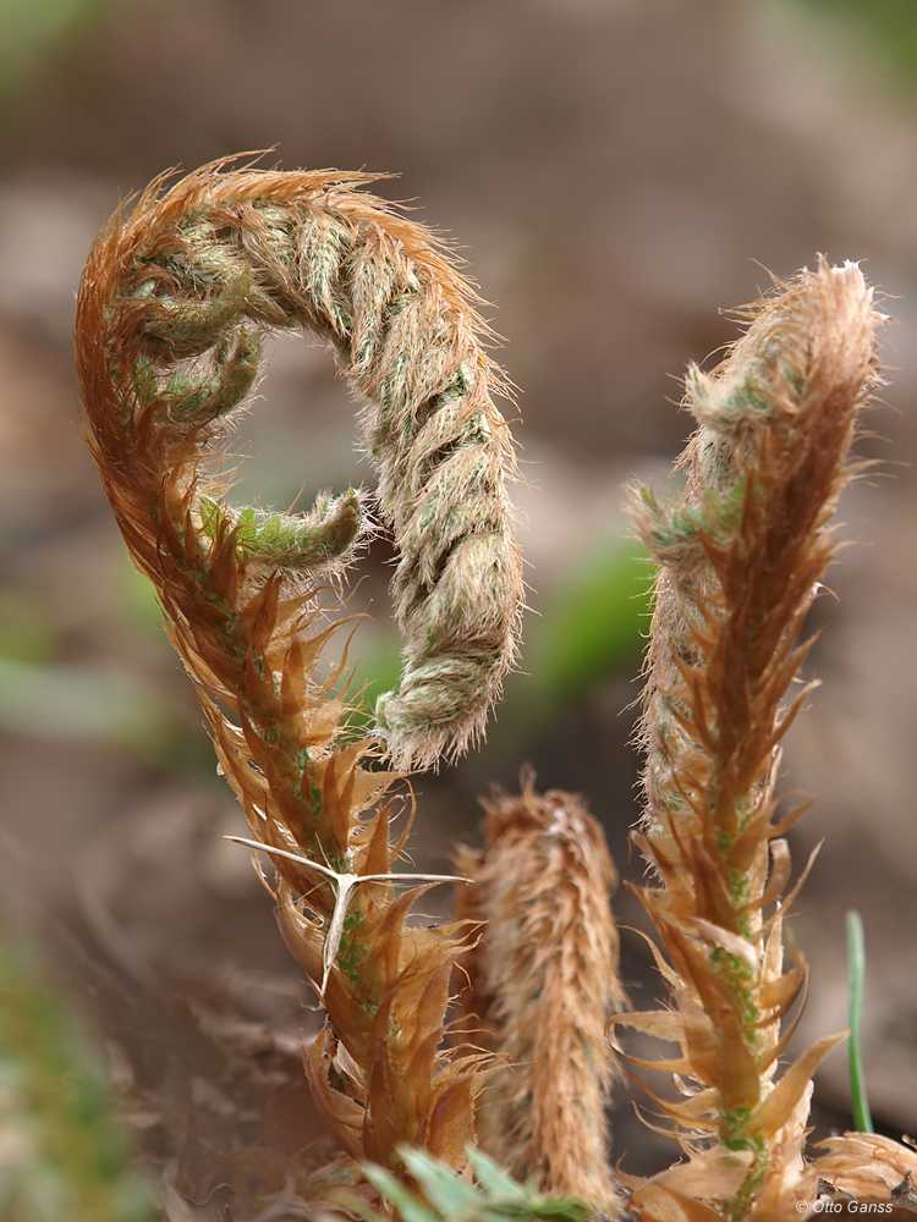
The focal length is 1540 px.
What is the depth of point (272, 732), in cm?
13.6
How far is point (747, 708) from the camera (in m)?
0.13
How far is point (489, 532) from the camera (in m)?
0.13
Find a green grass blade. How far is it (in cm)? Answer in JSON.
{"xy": [856, 1023], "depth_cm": 16.5}
